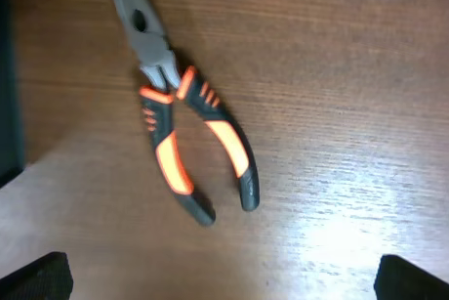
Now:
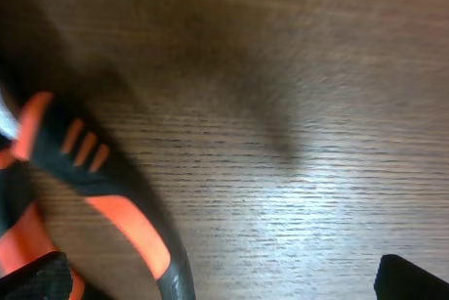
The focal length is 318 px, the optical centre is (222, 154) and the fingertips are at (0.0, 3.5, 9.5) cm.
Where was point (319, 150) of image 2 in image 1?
[343, 108]
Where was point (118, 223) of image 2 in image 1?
[221, 139]
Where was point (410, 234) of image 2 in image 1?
[410, 175]
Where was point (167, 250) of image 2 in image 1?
[247, 158]
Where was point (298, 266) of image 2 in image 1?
[327, 191]
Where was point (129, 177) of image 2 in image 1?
[228, 116]
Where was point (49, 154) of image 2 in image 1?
[194, 95]
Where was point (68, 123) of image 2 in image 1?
[202, 83]
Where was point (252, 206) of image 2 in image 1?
[298, 143]
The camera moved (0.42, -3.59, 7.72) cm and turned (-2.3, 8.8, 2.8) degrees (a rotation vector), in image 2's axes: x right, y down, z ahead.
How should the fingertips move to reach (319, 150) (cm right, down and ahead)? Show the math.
In image 1: (343, 108)
Lens distortion: small
Without the rotation = (343, 108) rotated by (2.3, -8.8, -2.8) degrees = (288, 93)
Shift in y = 93 - 150 = -57 px
Pixels from centre = 93 - 154 = -61 px
Depth = (focal length * move down - pixels from centre * move ahead) / shift = (318 * (-3.59) - (-61) * 7.72) / (-57) = (-1141.62 - (-470.92)) / (-57) = -670.7 / (-57) = 11.8 cm
Right of the camera = (x - centre x) * depth / focal length = (319 - 222) * 11.8 / 318 = 3.6 cm
Down from the camera = (y - centre y) * depth / focal length = (150 - 154) * 11.8 / 318 = -0.1 cm
From the fingertips = (right, down, depth) - fingertips = (3.6, -0.1, 11.8) - (0.0, 3.5, 9.5) = (3.6, -3.6, 2.3) cm
Is that point where the fingertips would close? no
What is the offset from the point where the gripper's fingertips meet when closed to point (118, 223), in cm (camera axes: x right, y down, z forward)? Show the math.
In image 1: (221, 139)
Lens distortion: small
Without the rotation = (221, 139) rotated by (2.3, -8.8, -2.8) degrees = (171, 127)
Shift in y = 127 - 223 = -96 px
Pixels from centre = 127 - 154 = -27 px
Depth = (focal length * move down - pixels from centre * move ahead) / shift = (318 * (-3.59) - (-27) * 7.72) / (-96) = (-1141.62 - (-208.44)) / (-96) = -933.18 / (-96) = 9.7 cm
Right of the camera = (x - centre x) * depth / focal length = (118 - 222) * 9.7 / 318 = -3.2 cm
Down from the camera = (y - centre y) * depth / focal length = (223 - 154) * 9.7 / 318 = 2.1 cm
From the fingertips = (right, down, depth) - fingertips = (-3.2, 2.1, 9.7) - (0.0, 3.5, 9.5) = (-3.2, -1.4, 0.2) cm
Is that point where the fingertips would close? maybe
